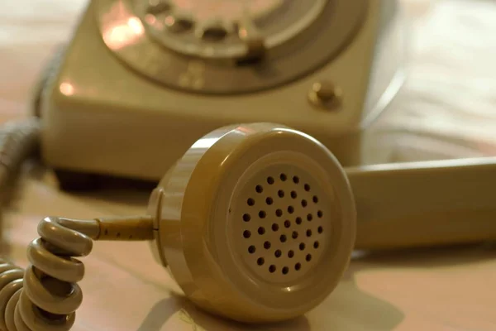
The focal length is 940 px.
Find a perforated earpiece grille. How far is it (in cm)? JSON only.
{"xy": [280, 223], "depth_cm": 27.8}
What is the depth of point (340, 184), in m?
0.290
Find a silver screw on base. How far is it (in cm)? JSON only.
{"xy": [325, 95], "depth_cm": 36.7}
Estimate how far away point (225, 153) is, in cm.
27.1
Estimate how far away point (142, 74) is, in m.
0.391
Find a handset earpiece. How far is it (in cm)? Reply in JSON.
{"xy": [255, 223], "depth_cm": 27.4}
